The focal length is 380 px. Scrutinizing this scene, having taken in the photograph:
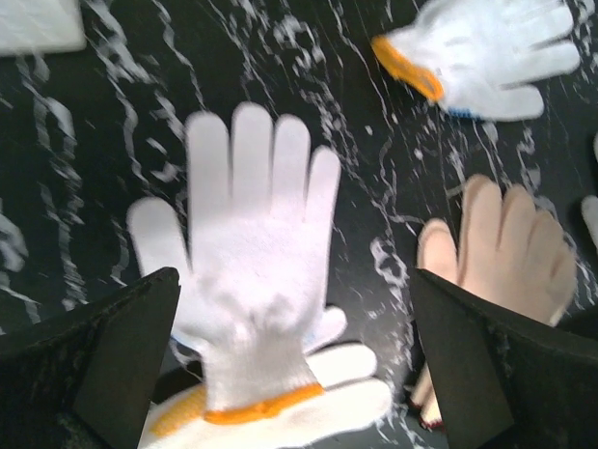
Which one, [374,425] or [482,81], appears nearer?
[374,425]

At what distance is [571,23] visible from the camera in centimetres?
37.5

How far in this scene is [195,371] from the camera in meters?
0.264

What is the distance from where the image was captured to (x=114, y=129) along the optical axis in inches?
10.32

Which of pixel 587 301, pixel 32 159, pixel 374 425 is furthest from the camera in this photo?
pixel 587 301

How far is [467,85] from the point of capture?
32.7 centimetres

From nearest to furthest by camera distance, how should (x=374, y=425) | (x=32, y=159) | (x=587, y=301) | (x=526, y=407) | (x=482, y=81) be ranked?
(x=526, y=407) → (x=32, y=159) → (x=374, y=425) → (x=482, y=81) → (x=587, y=301)

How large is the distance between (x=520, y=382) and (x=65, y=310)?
0.863 ft

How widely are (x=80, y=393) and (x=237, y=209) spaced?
7.85 inches

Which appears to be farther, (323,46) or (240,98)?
(323,46)

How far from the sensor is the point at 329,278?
295 millimetres

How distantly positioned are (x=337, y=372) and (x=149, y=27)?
289mm

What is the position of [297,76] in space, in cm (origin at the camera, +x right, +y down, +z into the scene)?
(-0.1, -11.7, 30.0)

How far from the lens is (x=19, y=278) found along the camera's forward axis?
9.46 inches

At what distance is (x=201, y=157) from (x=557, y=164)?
33.2cm

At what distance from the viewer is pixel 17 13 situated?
209 mm

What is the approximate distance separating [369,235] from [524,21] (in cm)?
26.0

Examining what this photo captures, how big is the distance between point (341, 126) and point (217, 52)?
111 millimetres

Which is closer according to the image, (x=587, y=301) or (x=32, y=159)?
(x=32, y=159)

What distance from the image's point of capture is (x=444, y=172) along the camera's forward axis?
1.081 ft

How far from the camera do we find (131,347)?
0.107 m

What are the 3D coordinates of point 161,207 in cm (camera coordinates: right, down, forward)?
(-9.6, -1.2, 26.3)

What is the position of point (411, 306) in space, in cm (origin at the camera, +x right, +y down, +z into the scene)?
(9.3, 6.8, 31.2)
